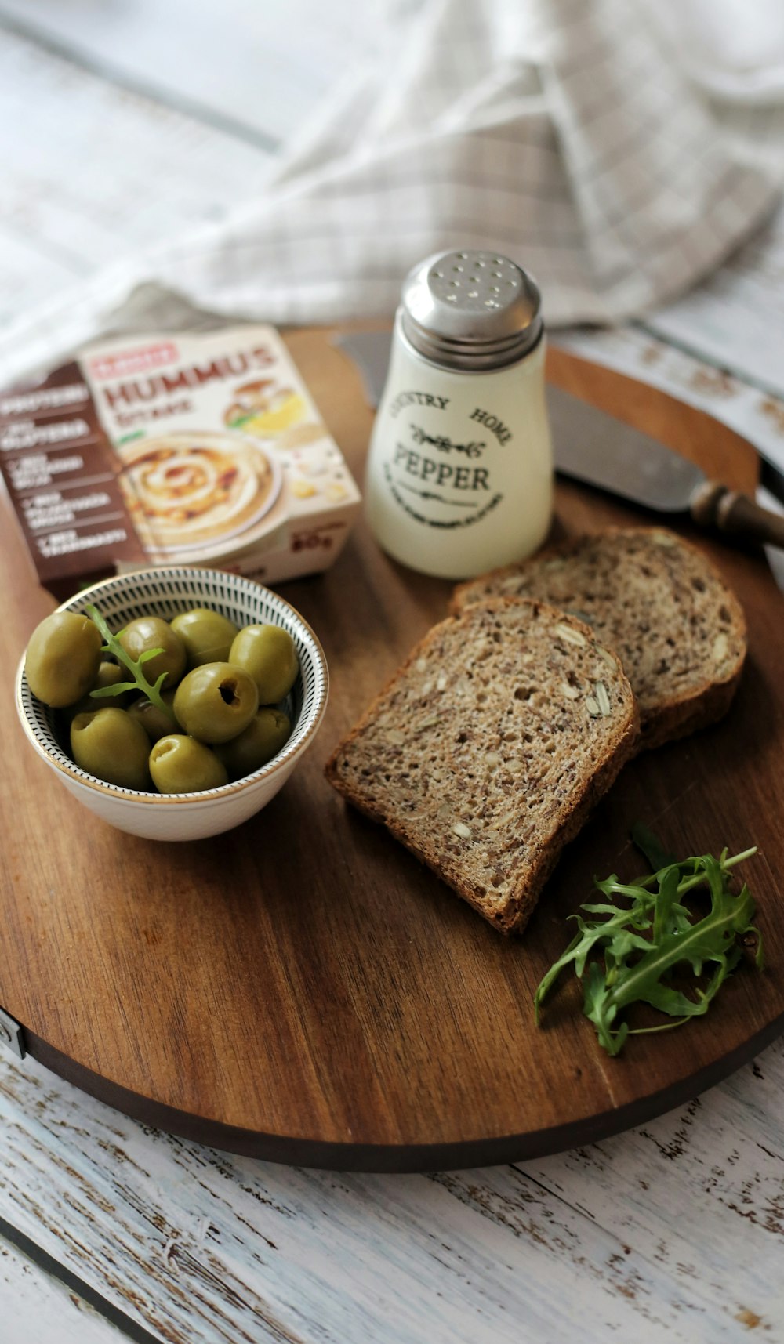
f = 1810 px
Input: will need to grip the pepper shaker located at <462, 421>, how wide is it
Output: 5.7 cm.
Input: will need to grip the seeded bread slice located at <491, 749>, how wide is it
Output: 8.8 cm.
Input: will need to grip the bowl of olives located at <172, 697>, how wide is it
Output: 9.1 cm.
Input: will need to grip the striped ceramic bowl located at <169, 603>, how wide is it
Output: 8.6 cm.
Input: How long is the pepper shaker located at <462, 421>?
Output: 10.8 cm.
